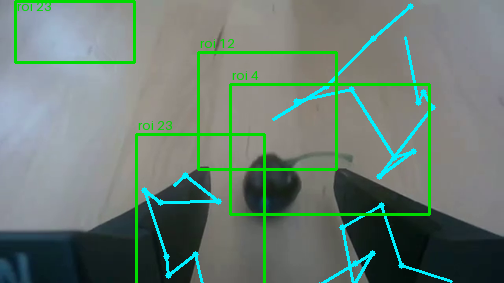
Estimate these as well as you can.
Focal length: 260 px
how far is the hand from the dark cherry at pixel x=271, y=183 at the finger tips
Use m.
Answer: 0.003 metres
